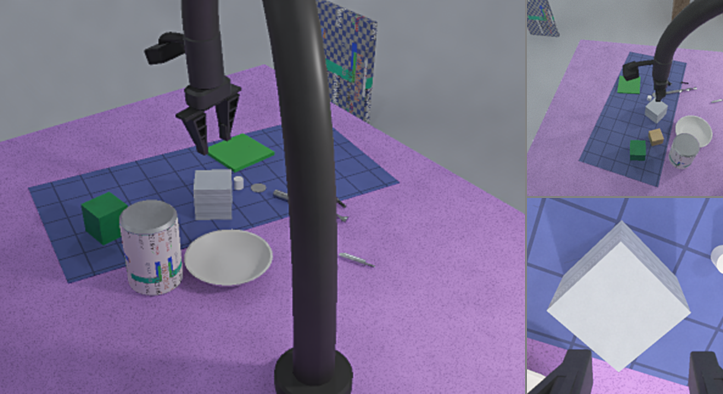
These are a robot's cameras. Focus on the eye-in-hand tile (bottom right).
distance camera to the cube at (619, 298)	7 in
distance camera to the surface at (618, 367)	8 in
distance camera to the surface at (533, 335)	10 in
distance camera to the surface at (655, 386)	11 in
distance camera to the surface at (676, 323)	7 in
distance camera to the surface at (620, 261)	7 in
